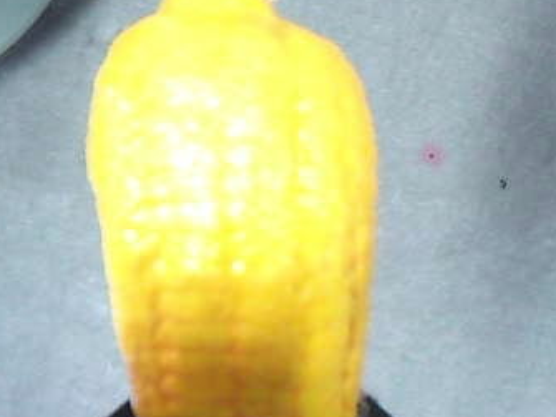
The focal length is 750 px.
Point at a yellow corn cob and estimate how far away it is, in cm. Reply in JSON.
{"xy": [233, 140], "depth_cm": 10.1}
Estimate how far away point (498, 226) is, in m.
0.371
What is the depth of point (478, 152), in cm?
37.4
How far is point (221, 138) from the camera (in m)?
0.101
